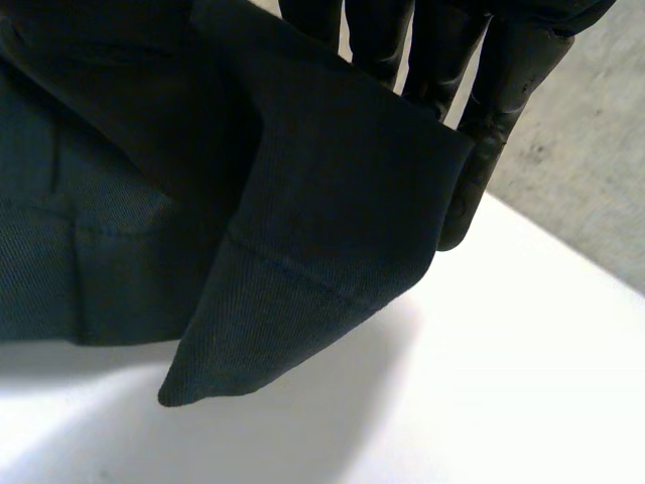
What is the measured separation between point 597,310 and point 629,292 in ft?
0.278

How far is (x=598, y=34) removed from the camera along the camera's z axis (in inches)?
16.76

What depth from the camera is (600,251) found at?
0.468m

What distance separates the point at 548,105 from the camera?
465 millimetres

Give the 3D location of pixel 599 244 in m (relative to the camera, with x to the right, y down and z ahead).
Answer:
(0.333, 0.007, 0.467)

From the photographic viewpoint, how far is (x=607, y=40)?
1.387ft

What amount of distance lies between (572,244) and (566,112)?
157 mm

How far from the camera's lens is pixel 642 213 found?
43.8cm

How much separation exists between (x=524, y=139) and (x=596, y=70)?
9.8cm

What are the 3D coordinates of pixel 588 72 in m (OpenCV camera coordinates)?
(0.299, -0.185, 0.437)

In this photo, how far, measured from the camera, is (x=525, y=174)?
49.5cm

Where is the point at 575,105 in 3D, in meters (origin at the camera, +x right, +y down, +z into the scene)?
(0.294, -0.153, 0.450)

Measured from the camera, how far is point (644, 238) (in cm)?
44.2

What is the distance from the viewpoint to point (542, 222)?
49.4cm

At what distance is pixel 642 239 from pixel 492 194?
16.8 cm

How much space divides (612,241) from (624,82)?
176mm

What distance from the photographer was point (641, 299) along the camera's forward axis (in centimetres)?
44.5

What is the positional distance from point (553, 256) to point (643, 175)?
0.126m
